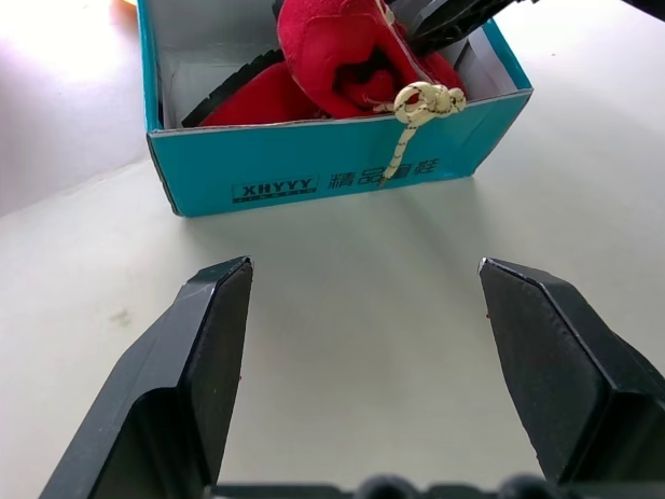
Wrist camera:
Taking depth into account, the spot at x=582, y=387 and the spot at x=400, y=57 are 19.3cm apart.
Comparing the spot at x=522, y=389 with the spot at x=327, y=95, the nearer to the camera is the spot at x=522, y=389.
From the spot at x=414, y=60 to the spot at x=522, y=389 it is 19.1cm.
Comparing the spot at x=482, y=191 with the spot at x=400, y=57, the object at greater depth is the spot at x=482, y=191.
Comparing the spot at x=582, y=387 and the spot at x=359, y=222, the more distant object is the spot at x=359, y=222.
